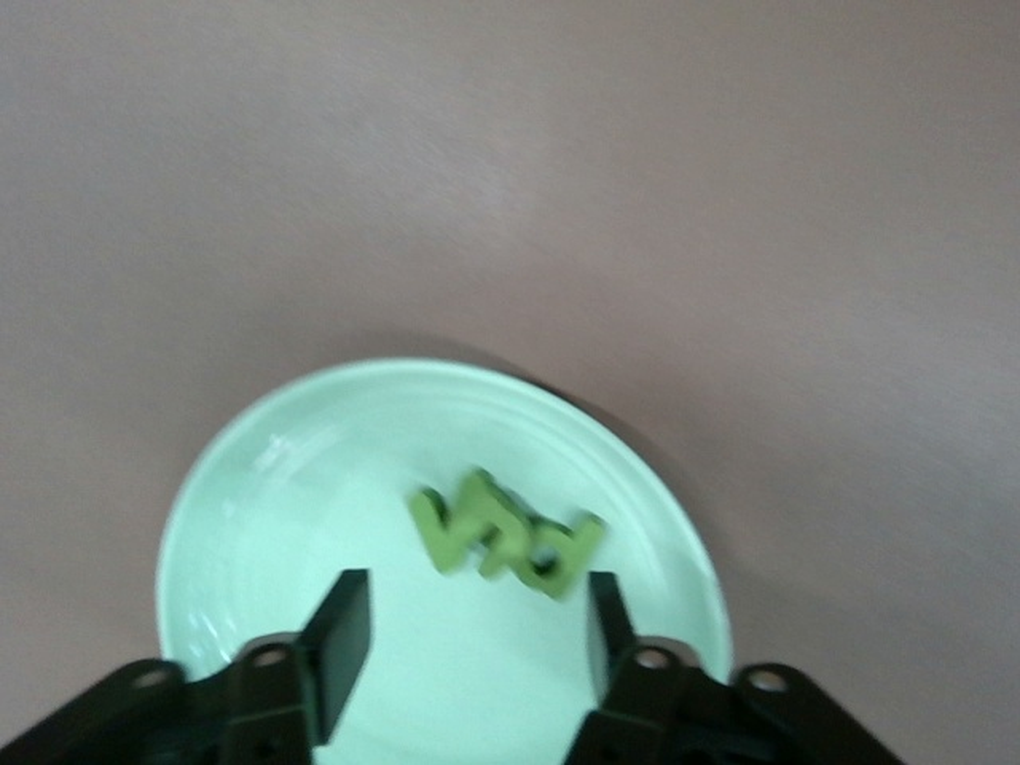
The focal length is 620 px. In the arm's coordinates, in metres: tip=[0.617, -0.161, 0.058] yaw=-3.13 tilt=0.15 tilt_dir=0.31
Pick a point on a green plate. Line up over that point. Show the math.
Green plate: pixel (475, 678)
Spot straight below the gripper: (502, 559)
Offset right in the image ≈ -0.015 m
Offset up in the image ≈ -0.056 m
Image right, in the arm's axes = (cos(yaw), sin(yaw)) = (cos(-3.13), sin(-3.13)) = (-1.000, -0.012)
Image up, in the arm's axes = (-sin(yaw), cos(yaw)) = (0.012, -1.000)
Move = offset right * image right + offset up * image up = -0.015 * (-1.000, -0.012) + (-0.056) * (0.012, -1.000) = (0.014, 0.056) m
New position = tip + move = (0.617, -0.161) + (0.014, 0.056) = (0.631, -0.105) m
Distance to move = sqrt(0.014^2 + 0.056^2) = 0.058 m
Lined up before the move (within 0.02 m)? 0.058 >= 0.02, so no
